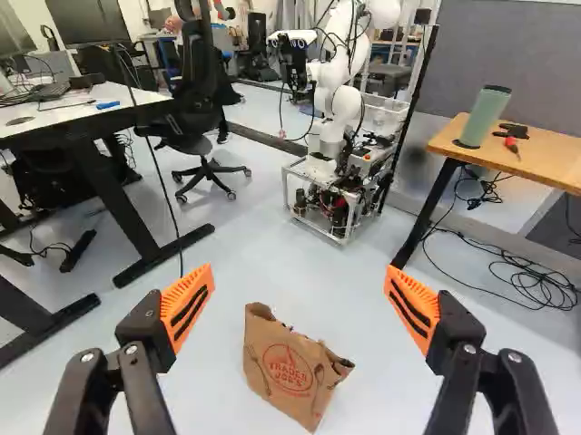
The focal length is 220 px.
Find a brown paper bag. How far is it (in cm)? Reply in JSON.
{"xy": [292, 370], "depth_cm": 69.8}
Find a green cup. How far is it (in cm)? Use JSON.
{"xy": [484, 116], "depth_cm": 69.3}
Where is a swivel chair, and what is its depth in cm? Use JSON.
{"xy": [195, 136], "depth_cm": 155.6}
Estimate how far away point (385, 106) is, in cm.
120.1
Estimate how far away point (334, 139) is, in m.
1.102
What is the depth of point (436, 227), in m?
1.505
